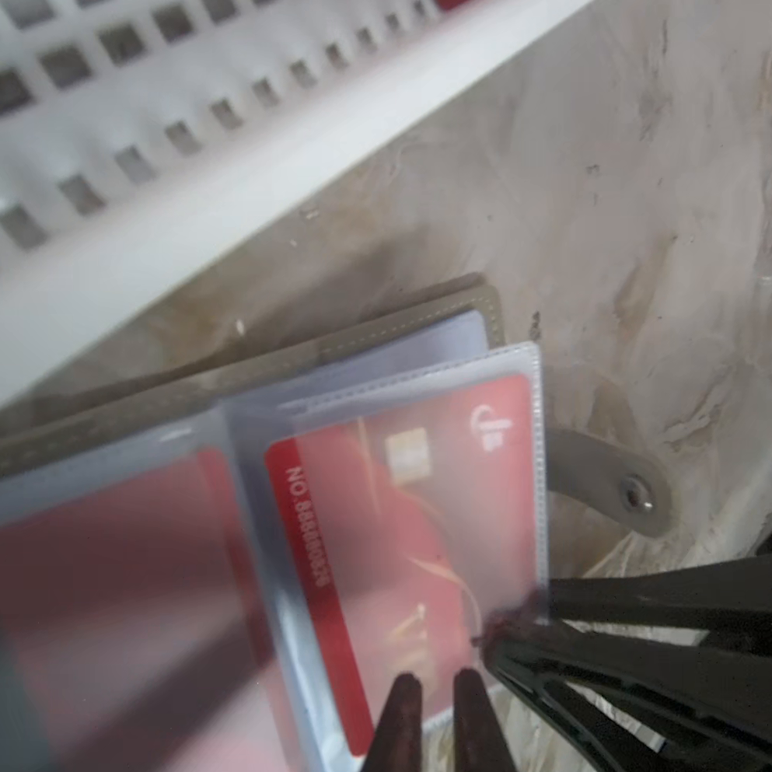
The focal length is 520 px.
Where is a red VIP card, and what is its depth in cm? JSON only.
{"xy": [407, 492], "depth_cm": 11.0}
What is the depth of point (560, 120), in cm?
16.5
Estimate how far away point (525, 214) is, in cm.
15.8
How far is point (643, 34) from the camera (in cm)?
19.2
